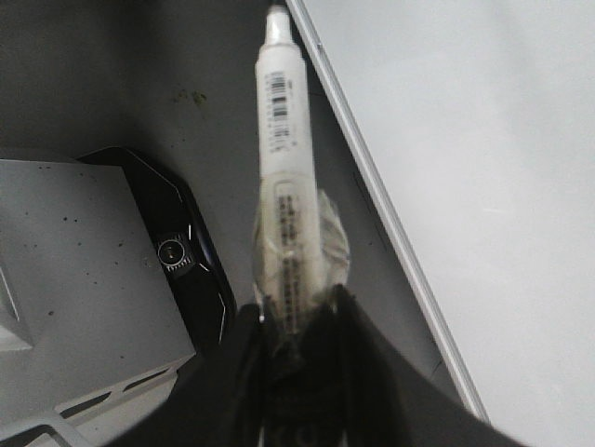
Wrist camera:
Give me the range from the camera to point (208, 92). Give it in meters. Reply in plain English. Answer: Its depth is about 1.117 metres.
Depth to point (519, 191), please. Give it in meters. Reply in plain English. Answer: About 0.312 metres from the camera.
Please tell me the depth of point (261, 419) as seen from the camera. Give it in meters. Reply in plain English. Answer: Approximately 0.067 metres.
